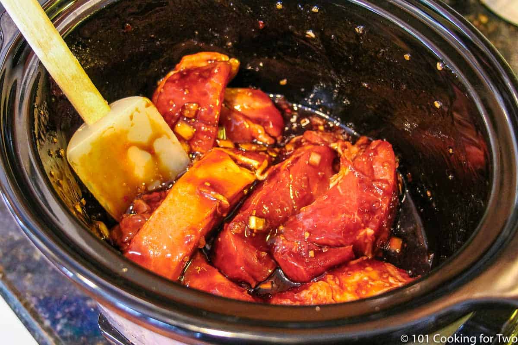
I need to know if the red marinated meat near column 347, row 284 is closer than 18 cm to the camera.
no
I need to know if the surface at column 459, row 50 is closer than 30 cm to the camera.
no
I need to know if the surface at column 295, row 41 is closer than 120 cm to the camera.
yes
I need to know if the surface at column 487, row 108 is closer than 70 cm to the camera.
yes
I need to know if the surface at column 157, row 45 is closer than 27 cm to the camera.
no
Distance between the surface at column 459, row 50 and the red marinated meat near column 347, row 284 please
Tell me briefly.
About 18 cm, straight-line.
